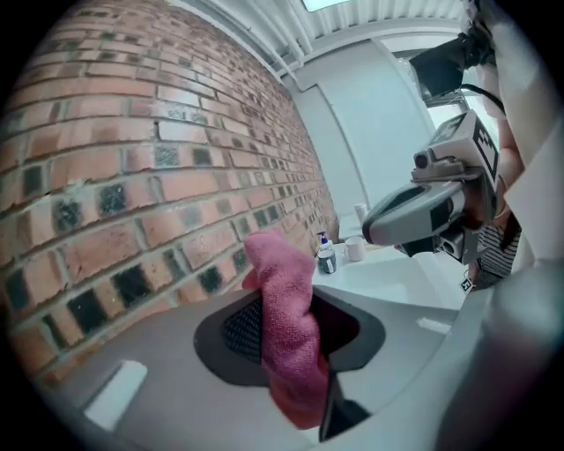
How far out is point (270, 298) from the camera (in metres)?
0.079

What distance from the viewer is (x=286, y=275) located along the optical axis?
0.085m

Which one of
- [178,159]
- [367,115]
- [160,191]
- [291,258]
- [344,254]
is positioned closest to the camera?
[291,258]

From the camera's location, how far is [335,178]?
1369 mm

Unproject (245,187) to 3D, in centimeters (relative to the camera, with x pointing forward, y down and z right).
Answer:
(34.8, -9.8, -10.4)

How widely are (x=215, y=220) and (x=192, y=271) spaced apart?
0.107 m

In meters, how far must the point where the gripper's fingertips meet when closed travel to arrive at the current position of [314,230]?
0.642

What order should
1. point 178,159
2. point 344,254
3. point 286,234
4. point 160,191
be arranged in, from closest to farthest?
point 160,191, point 178,159, point 286,234, point 344,254

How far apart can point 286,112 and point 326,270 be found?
1.162 metres

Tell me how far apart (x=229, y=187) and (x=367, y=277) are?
0.628 m

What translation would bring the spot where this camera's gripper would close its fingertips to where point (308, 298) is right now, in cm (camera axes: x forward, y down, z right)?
(-2.8, -0.3, 0.9)

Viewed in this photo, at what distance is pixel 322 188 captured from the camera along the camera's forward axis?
1195 millimetres

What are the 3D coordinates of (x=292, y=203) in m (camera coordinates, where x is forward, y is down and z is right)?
(0.573, -0.087, 0.037)

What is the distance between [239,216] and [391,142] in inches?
64.77

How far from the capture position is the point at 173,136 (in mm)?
190

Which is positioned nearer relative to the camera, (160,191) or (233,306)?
(233,306)

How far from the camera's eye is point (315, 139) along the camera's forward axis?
4.349 feet

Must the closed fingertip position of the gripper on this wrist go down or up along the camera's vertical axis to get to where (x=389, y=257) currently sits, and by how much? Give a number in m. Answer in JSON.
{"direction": "down", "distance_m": 0.098}

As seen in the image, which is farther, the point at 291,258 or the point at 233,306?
the point at 291,258

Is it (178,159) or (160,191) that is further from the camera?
(178,159)

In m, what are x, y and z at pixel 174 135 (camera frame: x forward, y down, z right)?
(0.192, -0.176, -0.216)

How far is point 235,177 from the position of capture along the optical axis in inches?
12.72

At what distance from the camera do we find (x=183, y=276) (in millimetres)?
177

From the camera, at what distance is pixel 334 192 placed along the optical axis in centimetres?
141.4

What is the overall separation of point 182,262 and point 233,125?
1.331 ft

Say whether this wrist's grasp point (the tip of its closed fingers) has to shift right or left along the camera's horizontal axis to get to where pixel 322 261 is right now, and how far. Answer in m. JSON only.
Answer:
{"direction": "right", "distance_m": 0.164}

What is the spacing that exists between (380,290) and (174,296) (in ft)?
2.266
